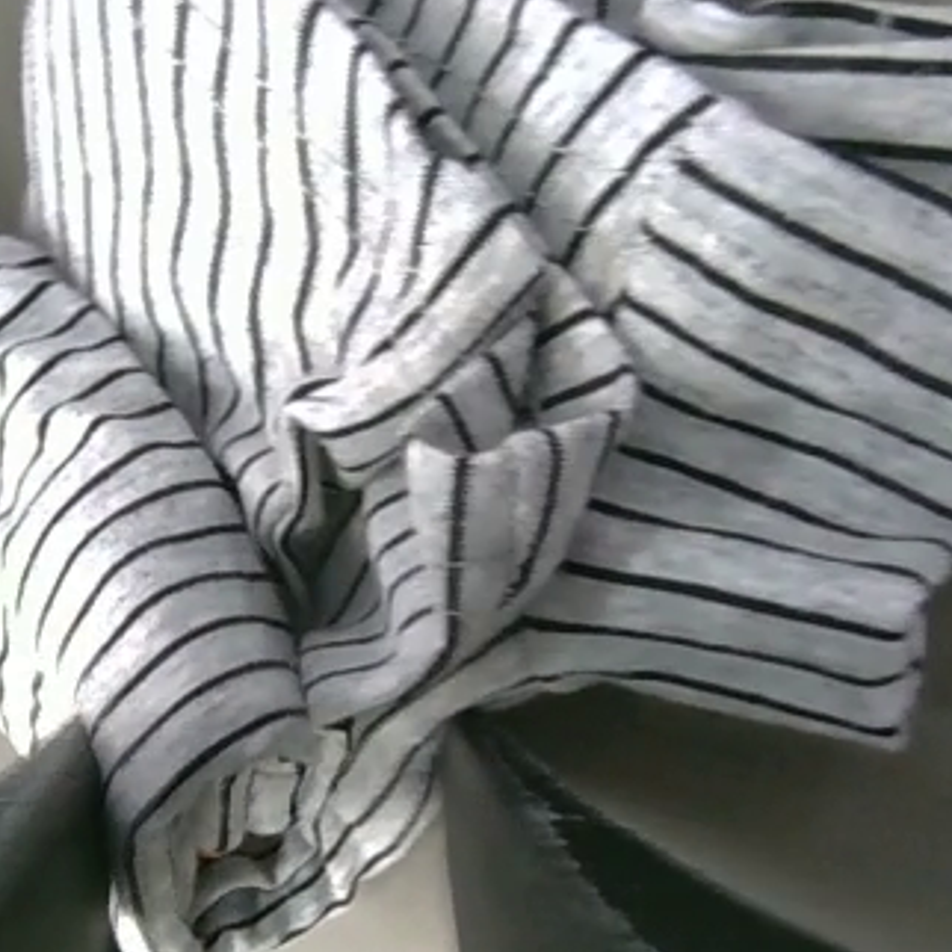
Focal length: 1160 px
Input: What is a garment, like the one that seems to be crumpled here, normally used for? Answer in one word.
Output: Wearing
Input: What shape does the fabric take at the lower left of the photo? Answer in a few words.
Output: A rolled, tube-like shape
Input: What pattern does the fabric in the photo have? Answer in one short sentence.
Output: The fabric has thin dark stripes on a pale background.
